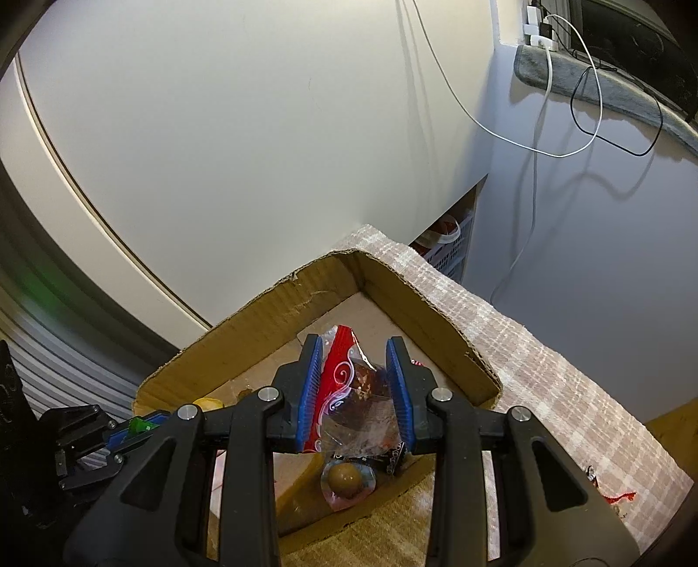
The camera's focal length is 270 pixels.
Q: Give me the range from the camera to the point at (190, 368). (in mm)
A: 197mm
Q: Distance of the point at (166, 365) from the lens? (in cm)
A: 18.2cm
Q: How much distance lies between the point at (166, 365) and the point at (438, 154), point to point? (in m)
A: 0.449m
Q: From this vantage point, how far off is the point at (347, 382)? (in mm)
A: 106mm
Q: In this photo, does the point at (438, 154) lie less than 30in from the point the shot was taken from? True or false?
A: true
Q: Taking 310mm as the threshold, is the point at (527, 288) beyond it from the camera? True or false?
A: true
